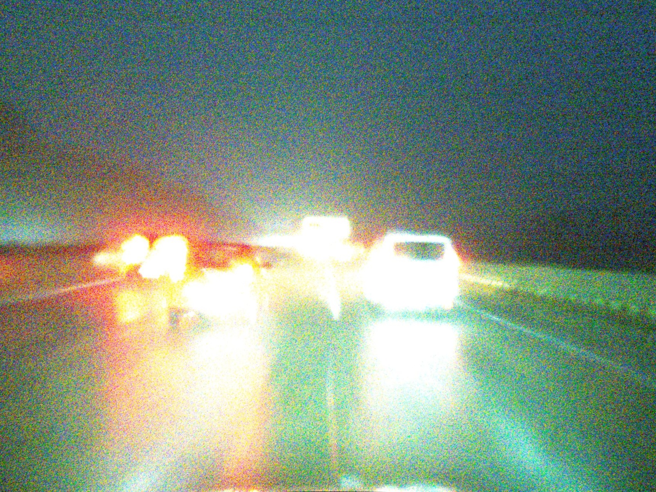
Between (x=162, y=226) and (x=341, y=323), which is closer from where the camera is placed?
(x=162, y=226)

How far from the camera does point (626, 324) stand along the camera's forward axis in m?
15.8

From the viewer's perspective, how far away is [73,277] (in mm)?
22459

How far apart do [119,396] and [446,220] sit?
27.5ft

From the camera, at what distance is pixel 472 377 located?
8094 mm

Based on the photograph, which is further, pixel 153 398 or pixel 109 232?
pixel 109 232

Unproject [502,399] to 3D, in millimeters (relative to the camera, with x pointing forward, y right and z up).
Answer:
(6780, 1783, -1497)

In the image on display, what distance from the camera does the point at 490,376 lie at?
807 cm

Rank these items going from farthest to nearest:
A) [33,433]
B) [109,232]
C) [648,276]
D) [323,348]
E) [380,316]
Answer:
[109,232] > [648,276] > [380,316] > [323,348] > [33,433]

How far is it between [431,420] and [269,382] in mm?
2179

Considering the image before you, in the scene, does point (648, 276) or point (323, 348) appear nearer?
point (323, 348)

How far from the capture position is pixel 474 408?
6.54m

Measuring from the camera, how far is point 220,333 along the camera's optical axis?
34.5 feet

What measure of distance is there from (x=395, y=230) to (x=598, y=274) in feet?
24.8

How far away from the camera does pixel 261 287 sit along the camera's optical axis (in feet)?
35.3

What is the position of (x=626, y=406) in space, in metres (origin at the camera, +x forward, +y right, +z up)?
(6.70, 3.01, -1.55)

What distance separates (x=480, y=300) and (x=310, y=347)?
456 centimetres

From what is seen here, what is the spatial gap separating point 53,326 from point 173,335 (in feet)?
8.66

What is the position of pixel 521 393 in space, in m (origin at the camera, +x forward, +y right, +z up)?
(7.27, 2.12, -1.54)

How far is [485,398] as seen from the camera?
682 cm

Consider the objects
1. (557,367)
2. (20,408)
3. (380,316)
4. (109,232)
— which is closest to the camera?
(20,408)

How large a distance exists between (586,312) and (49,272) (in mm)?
16126

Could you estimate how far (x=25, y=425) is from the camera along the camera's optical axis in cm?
561
